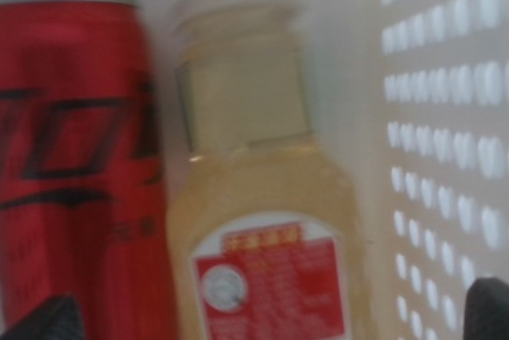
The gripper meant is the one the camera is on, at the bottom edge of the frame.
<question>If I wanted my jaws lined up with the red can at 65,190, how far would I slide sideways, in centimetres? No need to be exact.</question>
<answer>Estimate: 6 cm left.</answer>
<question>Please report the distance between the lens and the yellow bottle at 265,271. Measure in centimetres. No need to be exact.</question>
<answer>17 cm or so.</answer>
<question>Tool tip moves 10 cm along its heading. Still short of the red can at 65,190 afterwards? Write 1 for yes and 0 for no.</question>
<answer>0</answer>
